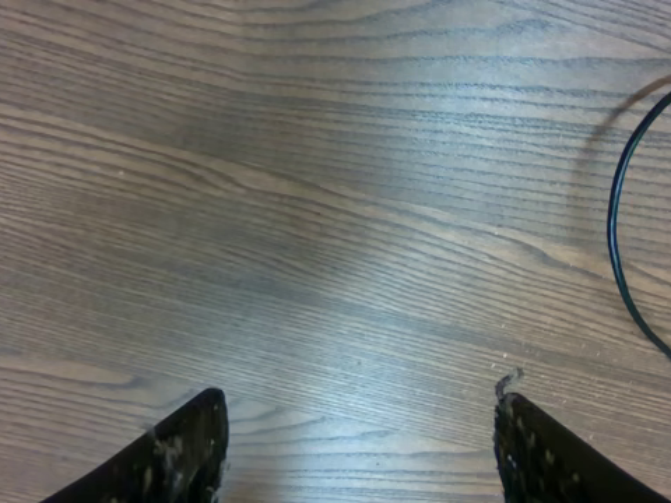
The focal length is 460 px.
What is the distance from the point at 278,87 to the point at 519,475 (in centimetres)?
23.5

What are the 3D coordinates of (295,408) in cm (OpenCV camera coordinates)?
(-2.8, 11.1, 32.4)

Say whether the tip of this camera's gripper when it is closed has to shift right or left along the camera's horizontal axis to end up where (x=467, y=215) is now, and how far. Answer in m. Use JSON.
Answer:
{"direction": "right", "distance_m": 0.076}

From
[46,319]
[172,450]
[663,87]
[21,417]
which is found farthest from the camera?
[21,417]

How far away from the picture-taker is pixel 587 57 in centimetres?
24.7

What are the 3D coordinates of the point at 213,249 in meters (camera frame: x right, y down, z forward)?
(-0.076, -0.001, 0.292)

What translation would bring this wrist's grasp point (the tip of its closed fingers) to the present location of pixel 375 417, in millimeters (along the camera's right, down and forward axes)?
(23, 84, 228)

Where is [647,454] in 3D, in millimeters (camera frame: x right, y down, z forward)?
(235, 153, 322)

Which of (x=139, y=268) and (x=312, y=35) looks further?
(x=139, y=268)

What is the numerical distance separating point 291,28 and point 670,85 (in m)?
0.220

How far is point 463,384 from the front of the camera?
312 mm

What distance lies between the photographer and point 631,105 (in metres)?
0.253

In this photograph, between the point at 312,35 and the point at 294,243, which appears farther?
the point at 294,243

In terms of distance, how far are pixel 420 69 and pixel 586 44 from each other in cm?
9.5

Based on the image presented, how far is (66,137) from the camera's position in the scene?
276mm

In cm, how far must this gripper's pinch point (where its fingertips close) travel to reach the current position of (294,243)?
19.9

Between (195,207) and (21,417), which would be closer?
(195,207)

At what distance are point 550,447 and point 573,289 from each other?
25.3cm

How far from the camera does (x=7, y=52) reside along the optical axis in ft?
0.867

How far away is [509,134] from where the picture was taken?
0.262 metres

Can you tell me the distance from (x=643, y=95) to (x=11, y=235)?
0.392 m

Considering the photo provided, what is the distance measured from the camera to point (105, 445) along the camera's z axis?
0.340 m

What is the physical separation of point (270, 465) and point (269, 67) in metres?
0.275

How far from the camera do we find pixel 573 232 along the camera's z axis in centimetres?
27.6

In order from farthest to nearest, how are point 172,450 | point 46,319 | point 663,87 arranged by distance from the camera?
1. point 46,319
2. point 663,87
3. point 172,450

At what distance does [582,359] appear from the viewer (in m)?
0.302

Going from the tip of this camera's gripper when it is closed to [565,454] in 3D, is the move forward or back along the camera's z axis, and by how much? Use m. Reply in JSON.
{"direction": "back", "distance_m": 0.031}
